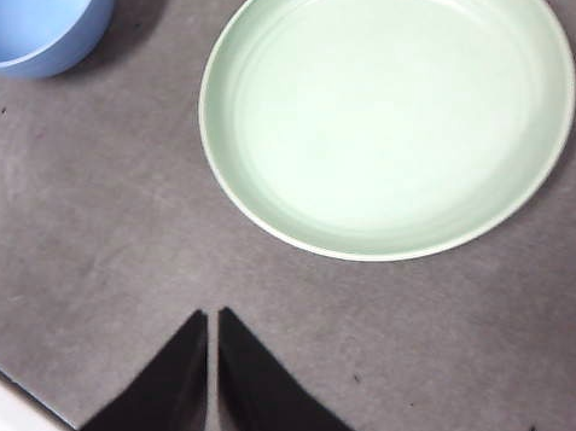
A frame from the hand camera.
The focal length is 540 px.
Gripper needs to face the green plate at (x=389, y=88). What's the shift across and up/down?
10.7 cm to the right, then 1.4 cm up
How far forward until the jaws are level with the green plate?
about 22.5 cm
